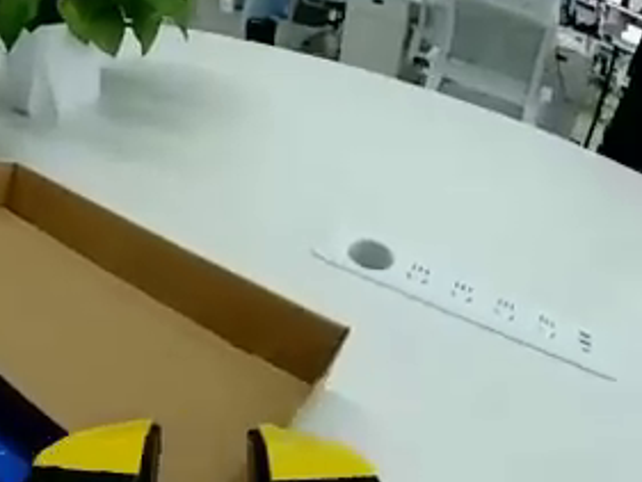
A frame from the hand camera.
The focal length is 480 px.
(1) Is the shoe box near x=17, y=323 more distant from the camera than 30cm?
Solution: no
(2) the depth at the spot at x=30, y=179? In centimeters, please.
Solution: 33.1cm
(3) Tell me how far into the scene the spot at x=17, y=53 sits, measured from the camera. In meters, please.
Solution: 0.479m
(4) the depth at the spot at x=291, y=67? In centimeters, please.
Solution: 87.1cm
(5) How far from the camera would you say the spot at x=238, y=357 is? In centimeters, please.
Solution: 28.0cm
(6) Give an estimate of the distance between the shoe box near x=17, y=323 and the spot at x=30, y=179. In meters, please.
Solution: 0.183m
